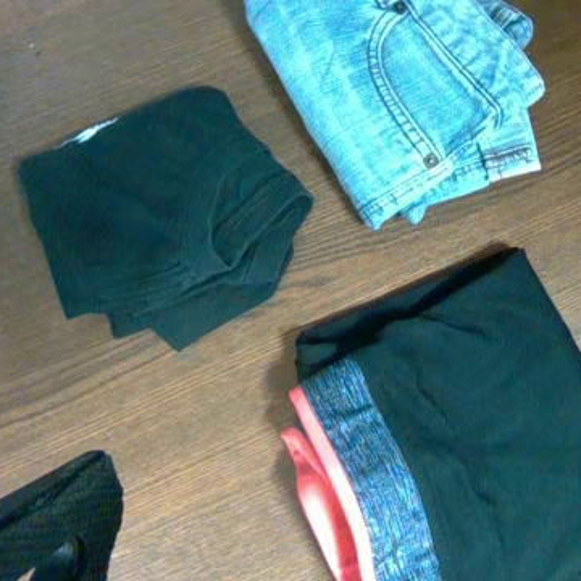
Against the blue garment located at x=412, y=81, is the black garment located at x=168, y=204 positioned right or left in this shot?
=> left
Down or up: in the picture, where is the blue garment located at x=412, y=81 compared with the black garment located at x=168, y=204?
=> up
